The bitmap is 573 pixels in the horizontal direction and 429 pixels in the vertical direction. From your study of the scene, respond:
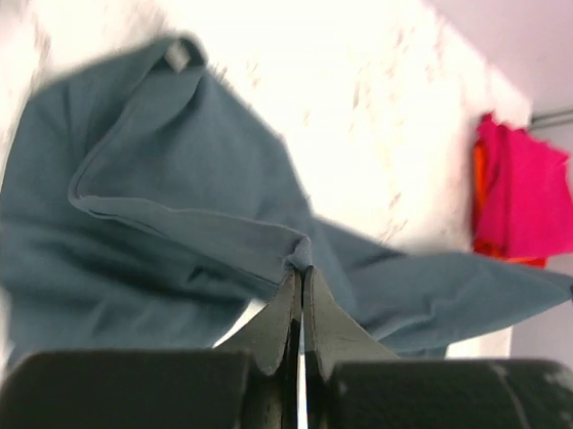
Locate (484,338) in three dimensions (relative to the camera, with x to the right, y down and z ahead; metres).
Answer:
(0.363, 0.227, 0.708)

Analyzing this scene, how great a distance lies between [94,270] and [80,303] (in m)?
0.027

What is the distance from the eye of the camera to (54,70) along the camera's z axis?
326mm

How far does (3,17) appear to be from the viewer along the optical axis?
0.309 meters

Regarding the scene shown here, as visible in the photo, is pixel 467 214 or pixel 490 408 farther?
pixel 467 214

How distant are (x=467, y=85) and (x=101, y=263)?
0.653 metres

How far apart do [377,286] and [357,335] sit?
0.418 m

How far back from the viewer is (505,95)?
2.563ft

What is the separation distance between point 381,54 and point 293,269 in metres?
0.505

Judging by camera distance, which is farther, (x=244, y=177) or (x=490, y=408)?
(x=244, y=177)

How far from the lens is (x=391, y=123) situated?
56.6 cm

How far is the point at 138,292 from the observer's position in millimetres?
332

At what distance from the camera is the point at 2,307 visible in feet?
0.986

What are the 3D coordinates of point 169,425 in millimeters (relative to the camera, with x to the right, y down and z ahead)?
(-9, 16, 30)

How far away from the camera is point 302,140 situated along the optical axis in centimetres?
47.2

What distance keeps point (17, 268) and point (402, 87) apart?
51.6 cm

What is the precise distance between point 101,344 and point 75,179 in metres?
0.129

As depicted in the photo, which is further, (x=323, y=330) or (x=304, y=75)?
(x=304, y=75)

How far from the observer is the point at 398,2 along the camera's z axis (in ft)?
1.920

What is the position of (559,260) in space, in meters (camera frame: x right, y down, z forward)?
(0.566, 0.095, 0.795)

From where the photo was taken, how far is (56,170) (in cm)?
31.9

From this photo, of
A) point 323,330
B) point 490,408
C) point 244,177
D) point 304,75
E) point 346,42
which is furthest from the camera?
point 346,42

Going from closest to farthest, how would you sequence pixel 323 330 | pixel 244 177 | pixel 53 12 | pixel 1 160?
pixel 323 330
pixel 1 160
pixel 53 12
pixel 244 177
